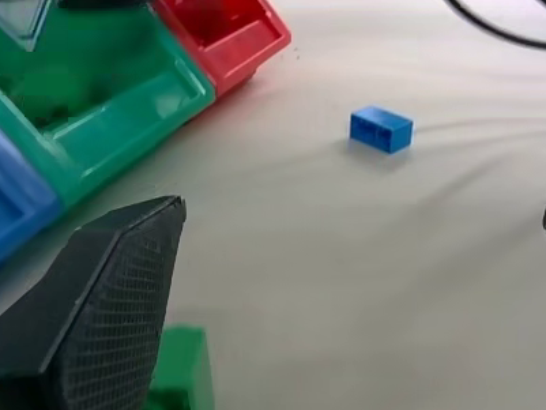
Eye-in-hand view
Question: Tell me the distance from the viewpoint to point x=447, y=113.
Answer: Depth: 13.7in.

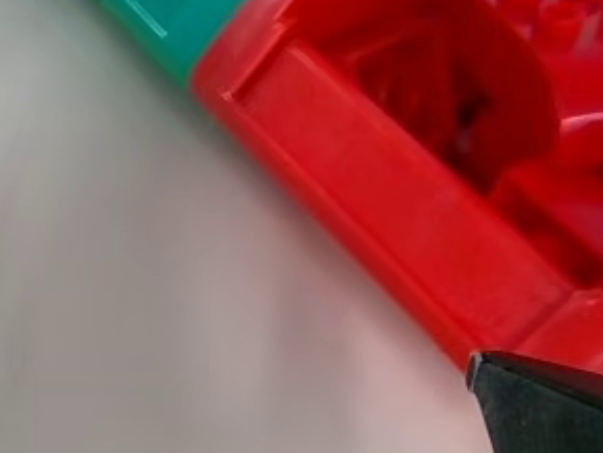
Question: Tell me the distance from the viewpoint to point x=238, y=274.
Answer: Depth: 8.6in.

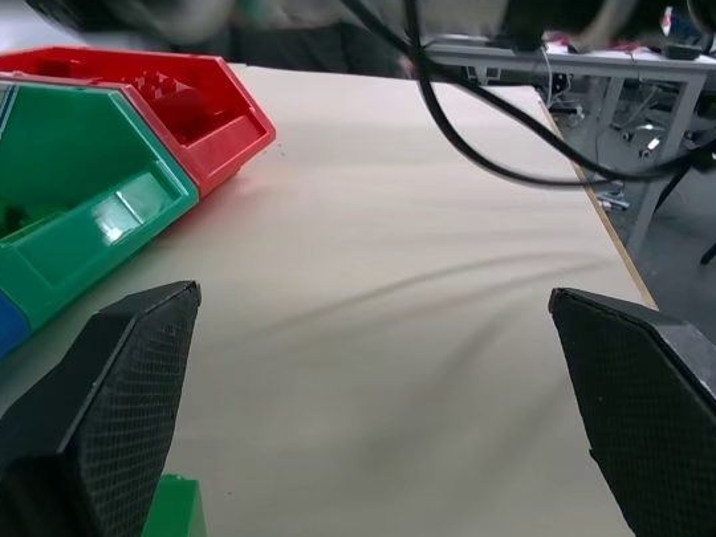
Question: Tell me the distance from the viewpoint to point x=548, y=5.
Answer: Depth: 9.0in.

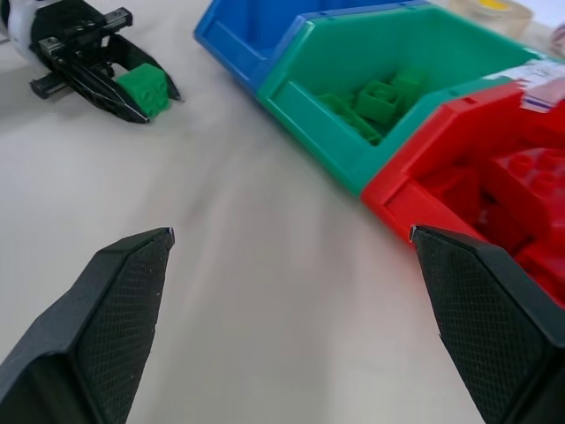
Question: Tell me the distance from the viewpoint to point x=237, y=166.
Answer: Depth: 10.3in.

